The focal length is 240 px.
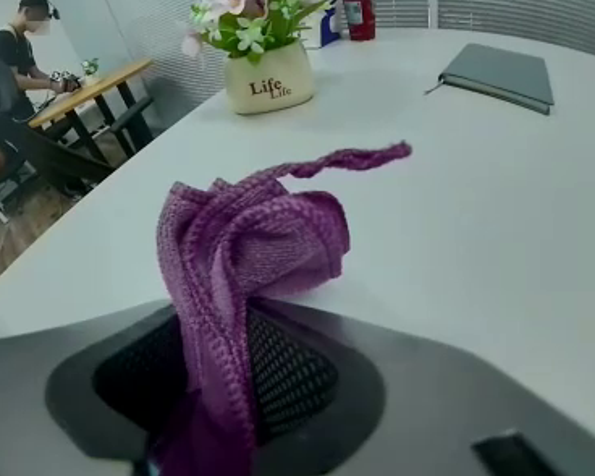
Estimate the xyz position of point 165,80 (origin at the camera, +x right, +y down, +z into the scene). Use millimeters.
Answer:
(-1038, -1308, 1539)

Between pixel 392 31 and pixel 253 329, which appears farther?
pixel 392 31

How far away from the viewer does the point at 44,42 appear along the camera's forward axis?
1.155 metres

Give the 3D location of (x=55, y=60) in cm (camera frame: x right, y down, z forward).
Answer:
(-263.0, -195.4, 136.8)

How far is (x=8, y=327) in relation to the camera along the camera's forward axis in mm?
122

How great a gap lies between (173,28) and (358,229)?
192.9 centimetres

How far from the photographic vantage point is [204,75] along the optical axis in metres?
1.429

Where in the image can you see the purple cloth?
[249, 248]

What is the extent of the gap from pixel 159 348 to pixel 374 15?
697mm

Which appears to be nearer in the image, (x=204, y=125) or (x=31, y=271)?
(x=31, y=271)

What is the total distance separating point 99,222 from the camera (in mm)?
200

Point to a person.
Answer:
[26,46]

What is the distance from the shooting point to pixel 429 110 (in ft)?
0.841

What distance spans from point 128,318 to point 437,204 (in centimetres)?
19.9

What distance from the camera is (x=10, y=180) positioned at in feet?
4.948

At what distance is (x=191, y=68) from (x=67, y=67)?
6.437 ft

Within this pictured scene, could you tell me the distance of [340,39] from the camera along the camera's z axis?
0.513 metres

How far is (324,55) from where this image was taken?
43.7 cm

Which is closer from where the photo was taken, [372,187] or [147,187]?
[372,187]
